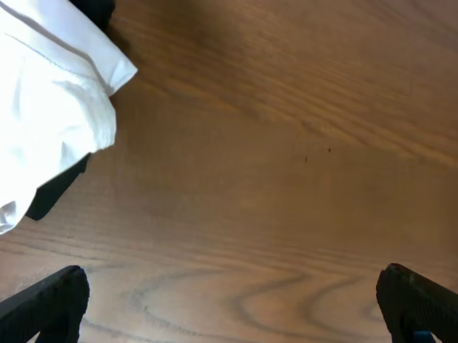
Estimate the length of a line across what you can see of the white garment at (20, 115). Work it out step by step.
Actual size: about 14.3 cm
Endpoints: (20, 21), (20, 218)
Size in pixels = 218 - 21 = 197 px
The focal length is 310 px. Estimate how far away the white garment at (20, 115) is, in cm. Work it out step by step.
Depth = focal length * actual size / size in pixels = 310 * 14.3 / 197 = 22.5 cm
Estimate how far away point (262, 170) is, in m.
0.372
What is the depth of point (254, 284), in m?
0.364
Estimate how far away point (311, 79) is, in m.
0.400
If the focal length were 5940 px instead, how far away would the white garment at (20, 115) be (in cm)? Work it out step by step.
Depth = focal length * actual size / size in pixels = 5940 * 14.3 / 197 = 431.2 cm
